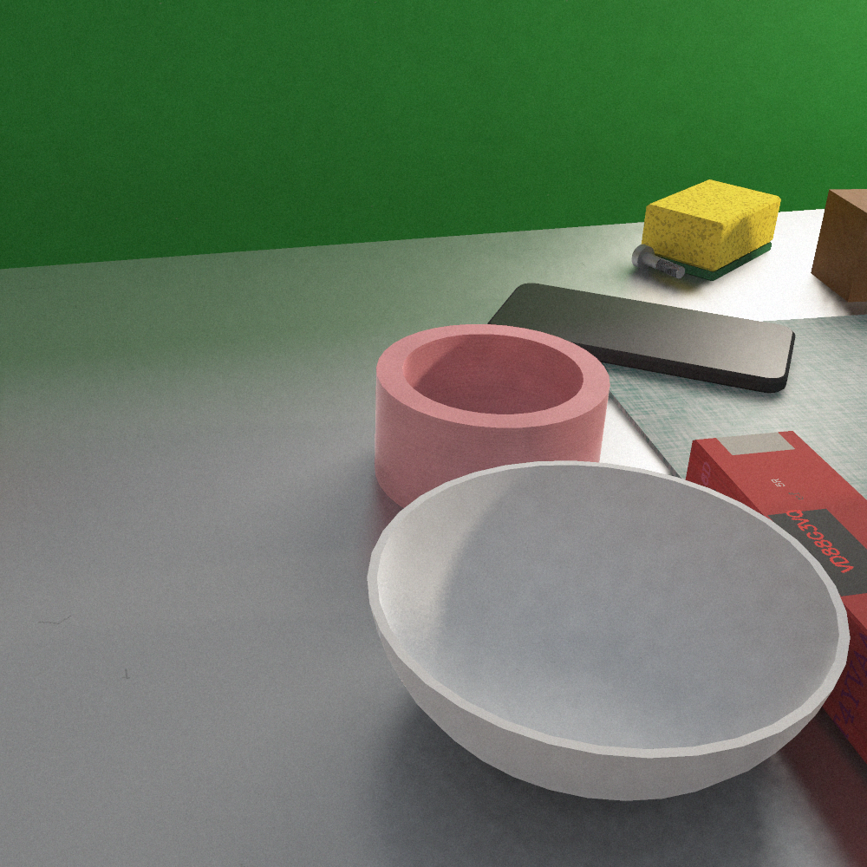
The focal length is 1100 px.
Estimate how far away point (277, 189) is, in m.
0.83
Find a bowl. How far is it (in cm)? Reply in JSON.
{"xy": [605, 626], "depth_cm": 38.7}
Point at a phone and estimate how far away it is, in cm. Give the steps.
Location: (657, 335)
Opposite edges: (500, 309), (790, 361)
Apparent size = √((790 - 500)² + (361 - 309)²) = 295 px
Physical size ≈ 15.8 cm
Depth = focal length × physical size / apparent size = 1100 × 15.8 / 295 = 58.9 cm
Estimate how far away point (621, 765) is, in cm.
27.6
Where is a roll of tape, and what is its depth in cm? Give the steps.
Location: (483, 384)
Opposite edges: (376, 428), (607, 373)
Apparent size = √((607 - 376)² + (428 - 373)²) = 237 px
Physical size ≈ 10.0 cm
Depth = focal length × physical size / apparent size = 1100 × 10.0 / 237 = 46.4 cm
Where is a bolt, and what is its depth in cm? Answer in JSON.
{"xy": [650, 259], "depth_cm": 70.1}
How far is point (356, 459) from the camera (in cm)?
48.9
